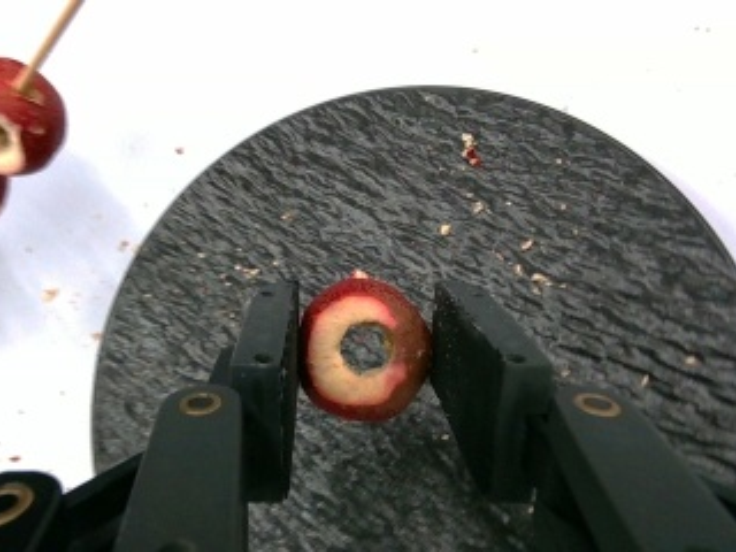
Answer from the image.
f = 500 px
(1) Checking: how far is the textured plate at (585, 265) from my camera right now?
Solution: Roughly 168 millimetres
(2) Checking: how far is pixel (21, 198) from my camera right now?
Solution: Roughly 247 millimetres
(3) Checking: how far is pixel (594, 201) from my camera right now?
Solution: Roughly 171 millimetres
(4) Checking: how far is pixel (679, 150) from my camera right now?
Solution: Roughly 191 millimetres
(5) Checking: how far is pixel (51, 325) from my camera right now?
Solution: Roughly 214 millimetres
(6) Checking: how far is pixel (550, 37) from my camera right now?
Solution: Roughly 220 millimetres
